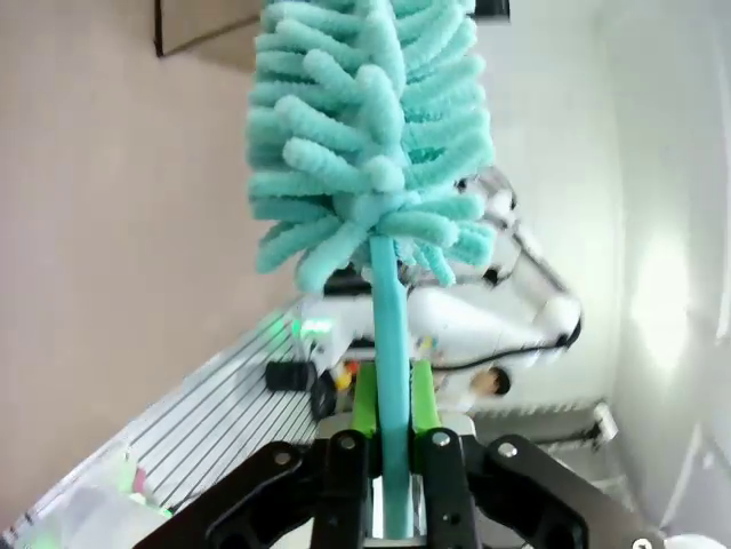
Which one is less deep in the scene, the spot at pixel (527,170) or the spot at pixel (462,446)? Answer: spot at pixel (462,446)
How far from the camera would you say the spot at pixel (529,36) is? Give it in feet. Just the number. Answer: 10
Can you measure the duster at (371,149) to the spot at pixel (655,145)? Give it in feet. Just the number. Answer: 10
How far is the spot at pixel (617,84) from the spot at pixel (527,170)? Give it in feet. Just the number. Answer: 4
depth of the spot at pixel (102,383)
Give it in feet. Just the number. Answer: 1
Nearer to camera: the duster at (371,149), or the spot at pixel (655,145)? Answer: duster at (371,149)
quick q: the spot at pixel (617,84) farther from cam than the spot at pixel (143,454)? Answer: yes
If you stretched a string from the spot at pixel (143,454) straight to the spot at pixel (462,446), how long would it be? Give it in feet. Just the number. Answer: 2
